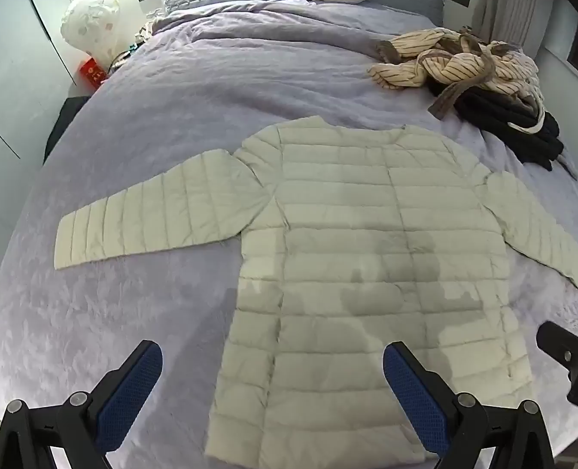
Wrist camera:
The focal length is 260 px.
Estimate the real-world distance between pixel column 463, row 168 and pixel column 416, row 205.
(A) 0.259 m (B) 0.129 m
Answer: (B) 0.129 m
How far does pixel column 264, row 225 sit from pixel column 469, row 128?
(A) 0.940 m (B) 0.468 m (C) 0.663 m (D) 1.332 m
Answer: (B) 0.468 m
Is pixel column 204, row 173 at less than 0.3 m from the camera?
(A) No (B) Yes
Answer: (A) No
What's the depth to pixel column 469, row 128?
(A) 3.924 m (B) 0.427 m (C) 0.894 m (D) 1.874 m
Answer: (B) 0.427 m
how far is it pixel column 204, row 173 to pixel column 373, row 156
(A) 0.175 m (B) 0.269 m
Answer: (B) 0.269 m
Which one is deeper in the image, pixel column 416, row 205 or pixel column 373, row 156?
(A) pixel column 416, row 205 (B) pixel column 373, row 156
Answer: (B) pixel column 373, row 156
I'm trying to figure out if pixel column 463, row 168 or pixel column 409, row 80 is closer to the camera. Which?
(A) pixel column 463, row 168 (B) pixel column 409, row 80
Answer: (A) pixel column 463, row 168
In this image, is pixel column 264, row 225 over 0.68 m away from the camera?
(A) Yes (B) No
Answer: (B) No
